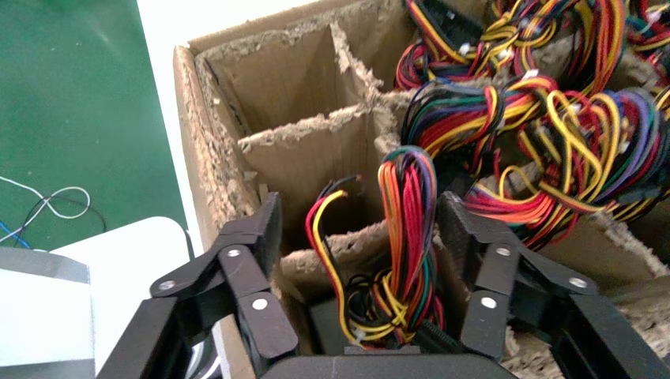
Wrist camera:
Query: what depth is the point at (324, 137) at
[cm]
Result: 25.8 cm
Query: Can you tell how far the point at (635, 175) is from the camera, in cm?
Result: 19.3 cm
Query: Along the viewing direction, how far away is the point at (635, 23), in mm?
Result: 257 mm
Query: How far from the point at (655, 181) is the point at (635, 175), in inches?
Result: 0.7 in
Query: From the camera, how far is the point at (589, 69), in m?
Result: 0.266 m
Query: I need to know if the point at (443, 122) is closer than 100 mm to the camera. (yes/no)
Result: No
